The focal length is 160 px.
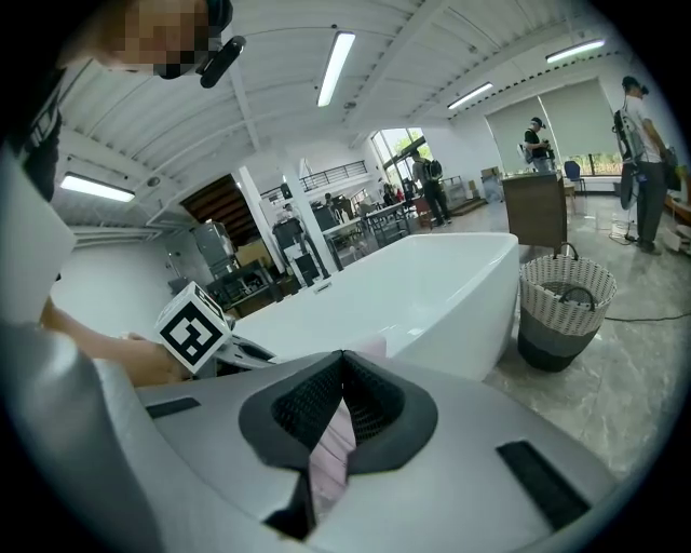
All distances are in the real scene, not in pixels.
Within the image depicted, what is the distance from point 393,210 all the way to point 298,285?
248.0cm

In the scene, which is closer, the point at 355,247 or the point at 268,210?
the point at 355,247

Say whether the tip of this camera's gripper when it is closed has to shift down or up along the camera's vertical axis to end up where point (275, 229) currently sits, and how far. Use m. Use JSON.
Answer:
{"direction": "up", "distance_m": 0.943}

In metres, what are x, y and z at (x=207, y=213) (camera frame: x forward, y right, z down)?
(2.965, -3.218, -1.406)

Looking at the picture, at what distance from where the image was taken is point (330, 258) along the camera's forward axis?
10.322ft

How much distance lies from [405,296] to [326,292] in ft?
1.747

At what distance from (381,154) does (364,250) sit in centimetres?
439.6

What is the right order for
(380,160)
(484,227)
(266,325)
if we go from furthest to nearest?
(380,160), (484,227), (266,325)

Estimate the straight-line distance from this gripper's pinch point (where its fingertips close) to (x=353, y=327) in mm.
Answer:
912

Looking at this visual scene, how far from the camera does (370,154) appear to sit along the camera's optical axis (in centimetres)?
517.6

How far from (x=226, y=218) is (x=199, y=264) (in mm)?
1820

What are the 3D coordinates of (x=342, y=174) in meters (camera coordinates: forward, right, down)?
(5.429, -0.159, -3.648)

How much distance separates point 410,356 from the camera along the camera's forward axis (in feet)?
1.048

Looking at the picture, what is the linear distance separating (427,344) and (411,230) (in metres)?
3.913

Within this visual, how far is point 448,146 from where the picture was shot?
3961mm

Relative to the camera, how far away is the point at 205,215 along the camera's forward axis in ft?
9.724

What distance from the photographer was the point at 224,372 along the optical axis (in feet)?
0.535

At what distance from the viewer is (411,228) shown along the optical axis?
3854 mm

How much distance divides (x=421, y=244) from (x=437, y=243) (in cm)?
13.4

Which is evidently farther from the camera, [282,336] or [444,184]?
[444,184]

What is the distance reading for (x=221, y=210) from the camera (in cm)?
312.3

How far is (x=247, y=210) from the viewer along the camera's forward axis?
3510mm

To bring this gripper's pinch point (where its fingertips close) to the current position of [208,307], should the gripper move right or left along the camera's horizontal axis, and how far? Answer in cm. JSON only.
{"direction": "left", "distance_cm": 15.6}

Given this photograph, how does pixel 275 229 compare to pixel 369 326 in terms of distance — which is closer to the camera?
pixel 369 326

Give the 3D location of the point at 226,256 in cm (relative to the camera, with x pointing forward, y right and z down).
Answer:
(272.7, -233.7, -34.0)

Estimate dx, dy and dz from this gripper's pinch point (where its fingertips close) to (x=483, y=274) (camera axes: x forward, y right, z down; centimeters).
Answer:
(27.9, 39.3, -5.1)

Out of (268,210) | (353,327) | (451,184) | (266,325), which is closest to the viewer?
(266,325)
